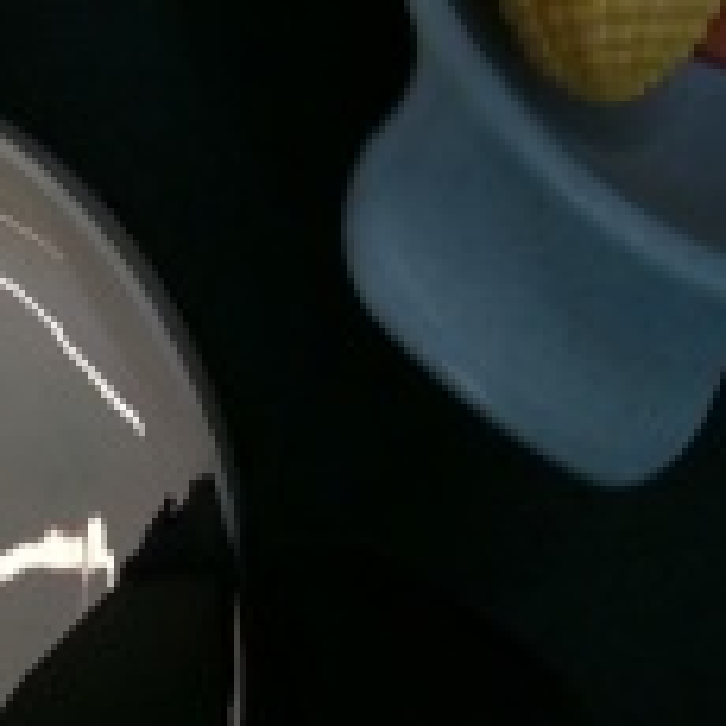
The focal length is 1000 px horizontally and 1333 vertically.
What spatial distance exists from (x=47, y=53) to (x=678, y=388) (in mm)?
87

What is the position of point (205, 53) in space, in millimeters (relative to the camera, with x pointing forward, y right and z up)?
(131, -21, 31)

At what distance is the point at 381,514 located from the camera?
141 millimetres

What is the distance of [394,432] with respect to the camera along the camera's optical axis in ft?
0.456

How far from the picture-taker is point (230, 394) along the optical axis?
5.41 inches

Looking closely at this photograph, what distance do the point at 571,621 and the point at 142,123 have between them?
79 millimetres

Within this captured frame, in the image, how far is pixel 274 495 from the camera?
14.0cm

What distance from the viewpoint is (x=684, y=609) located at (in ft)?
0.475

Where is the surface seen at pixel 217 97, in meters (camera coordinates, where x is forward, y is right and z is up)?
(0.132, -0.020, 0.027)

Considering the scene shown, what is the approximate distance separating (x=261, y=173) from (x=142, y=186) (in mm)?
16

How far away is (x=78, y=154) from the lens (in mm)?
132

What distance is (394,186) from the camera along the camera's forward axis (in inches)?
3.26

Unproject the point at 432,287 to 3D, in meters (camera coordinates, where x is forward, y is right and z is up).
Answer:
(0.083, 0.005, 0.005)

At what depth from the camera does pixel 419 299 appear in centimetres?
8.3

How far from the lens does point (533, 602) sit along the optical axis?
0.144m
